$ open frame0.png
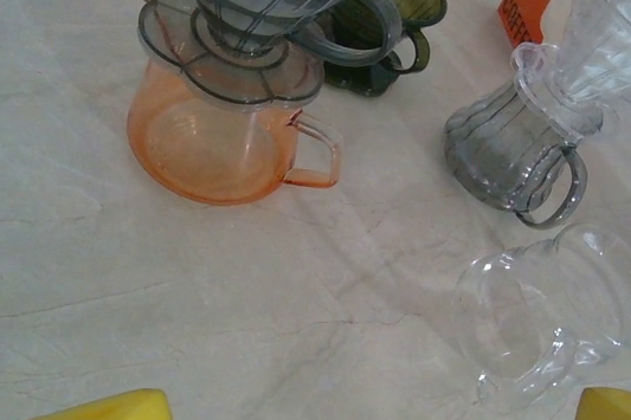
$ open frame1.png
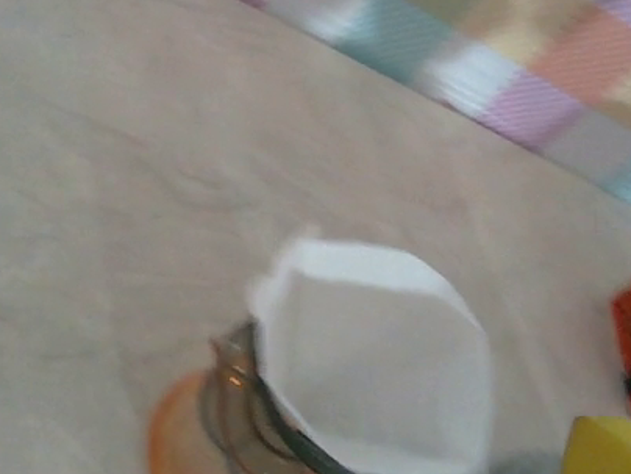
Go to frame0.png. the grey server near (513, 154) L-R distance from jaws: Right by 4.3 inches.
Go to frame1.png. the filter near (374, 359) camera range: 10.5 inches.
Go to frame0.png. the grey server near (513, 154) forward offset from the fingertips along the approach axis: 10.8 inches.
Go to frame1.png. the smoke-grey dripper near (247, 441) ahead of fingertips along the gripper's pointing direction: 5.6 inches.
